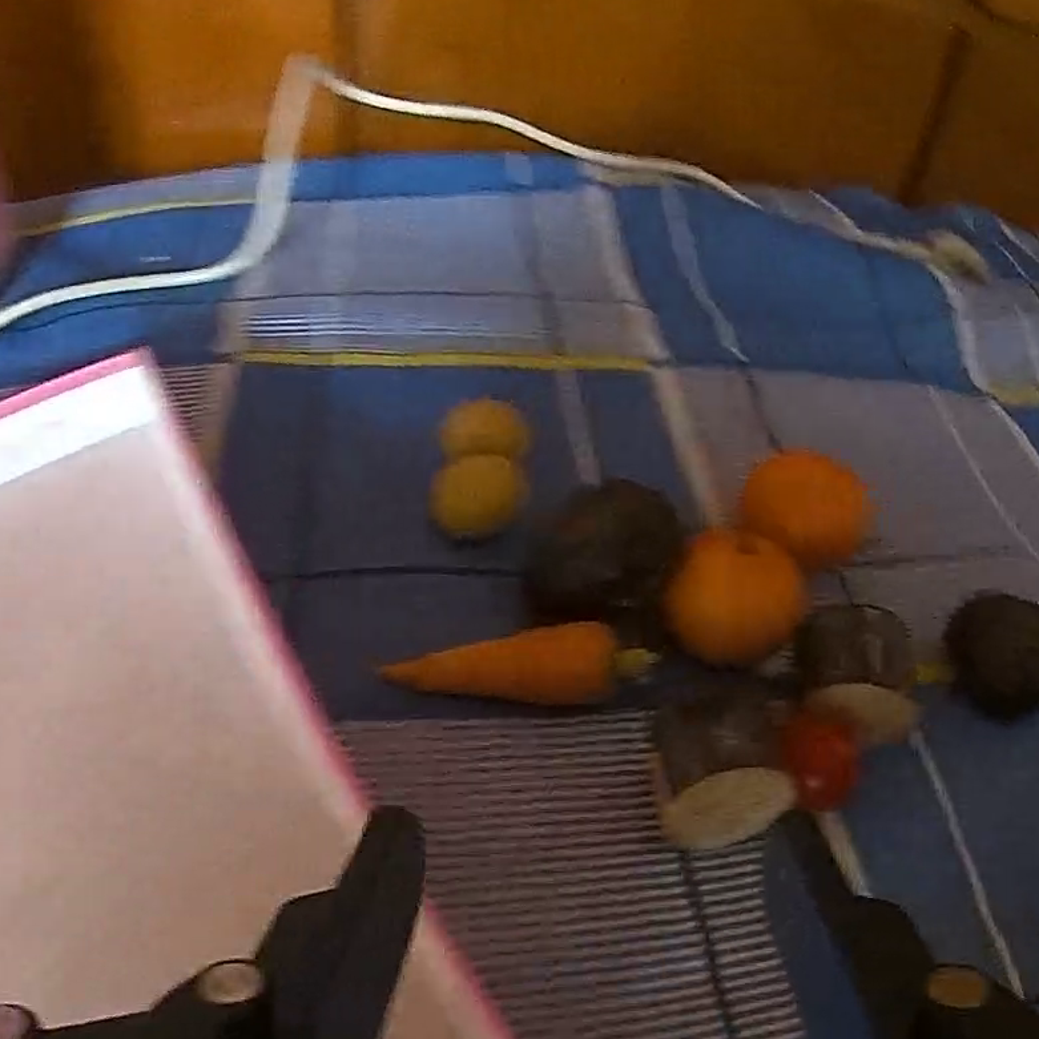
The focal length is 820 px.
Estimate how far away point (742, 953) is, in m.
0.178
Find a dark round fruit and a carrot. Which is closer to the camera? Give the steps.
Dark round fruit: at (1006, 645), depth ≈ 22.8 cm
Carrot: at (555, 664), depth ≈ 20.5 cm
Depths: 20.5 < 22.8
Closer: carrot
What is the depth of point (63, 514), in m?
0.225
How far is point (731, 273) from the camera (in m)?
0.379
